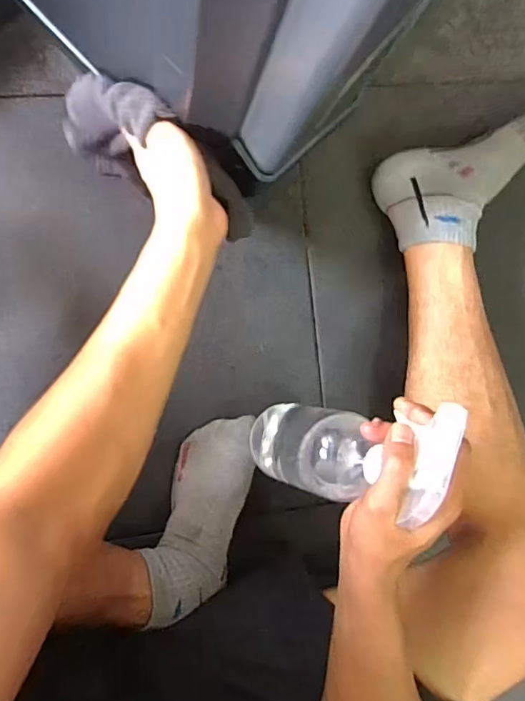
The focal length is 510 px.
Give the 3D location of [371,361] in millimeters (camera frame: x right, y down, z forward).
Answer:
(129, 13, 602)

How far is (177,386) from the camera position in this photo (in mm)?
582

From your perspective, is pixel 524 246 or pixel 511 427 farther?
pixel 524 246

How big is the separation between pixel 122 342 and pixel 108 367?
21 millimetres

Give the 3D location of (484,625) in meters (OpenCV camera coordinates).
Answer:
(0.198, 0.245, 0.463)

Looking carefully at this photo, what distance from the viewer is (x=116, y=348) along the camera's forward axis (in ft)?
1.152

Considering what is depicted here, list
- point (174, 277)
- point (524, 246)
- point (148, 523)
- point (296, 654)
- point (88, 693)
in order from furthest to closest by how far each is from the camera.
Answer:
point (524, 246) > point (148, 523) > point (296, 654) > point (88, 693) > point (174, 277)

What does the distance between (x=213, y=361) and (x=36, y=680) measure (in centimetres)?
33.5

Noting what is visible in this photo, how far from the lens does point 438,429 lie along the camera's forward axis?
14.12 inches

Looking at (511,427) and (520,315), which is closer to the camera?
(511,427)

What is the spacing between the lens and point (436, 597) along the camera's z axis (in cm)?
47.5

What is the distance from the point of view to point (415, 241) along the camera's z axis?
55.9cm

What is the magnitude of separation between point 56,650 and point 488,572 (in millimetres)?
390

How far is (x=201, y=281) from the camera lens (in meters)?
0.392

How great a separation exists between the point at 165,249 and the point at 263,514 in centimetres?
30.5

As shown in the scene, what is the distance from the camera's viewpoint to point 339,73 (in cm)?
26.8

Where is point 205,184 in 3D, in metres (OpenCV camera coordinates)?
(-0.043, -0.124, 0.377)

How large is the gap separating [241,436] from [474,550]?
0.247 m

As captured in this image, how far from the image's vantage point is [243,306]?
58.6 cm

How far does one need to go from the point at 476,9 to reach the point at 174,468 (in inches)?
25.79

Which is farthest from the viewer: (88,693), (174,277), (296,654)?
(296,654)

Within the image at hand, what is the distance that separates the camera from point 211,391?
1.942 feet

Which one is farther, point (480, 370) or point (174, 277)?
point (480, 370)
